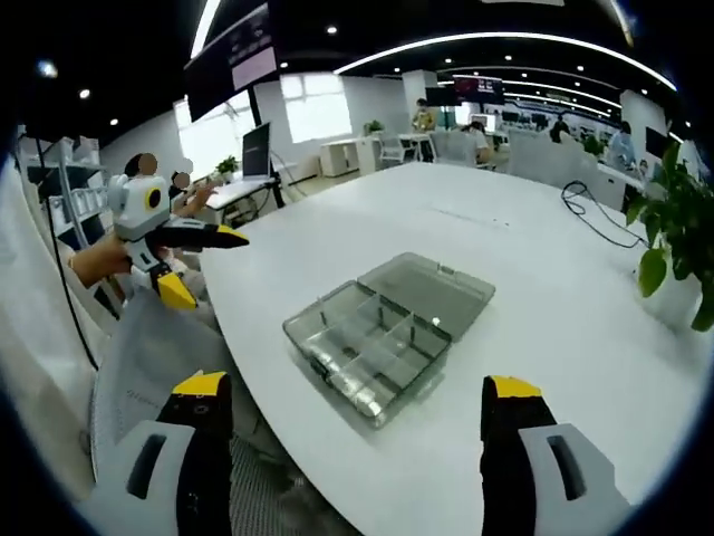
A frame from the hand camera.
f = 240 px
In this image, the depth of the point at (x=353, y=120) is roughly 4.76 metres.
The distance separating the point at (x=478, y=114) and the point at (x=293, y=307) is roughly 2.93 metres.
The Euclidean distance from the point at (x=445, y=156) to the point at (x=227, y=412) measures 2.43 metres.
The point at (x=482, y=114) has a depth from the camera of 1.99 metres.
